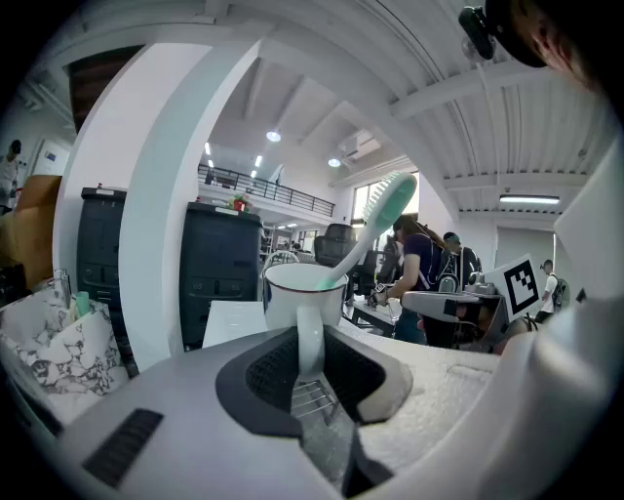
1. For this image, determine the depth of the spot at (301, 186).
That's 646.3 cm.
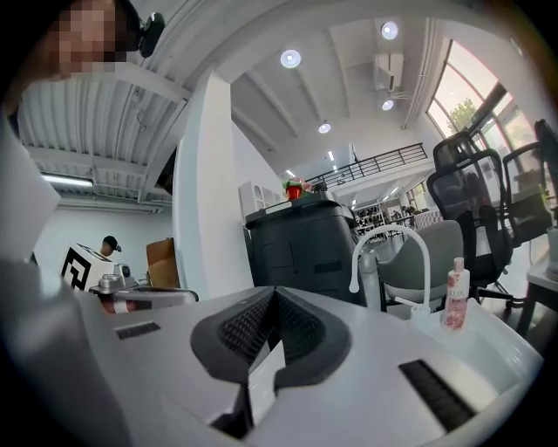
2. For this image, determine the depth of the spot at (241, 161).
That's 244.2 cm.
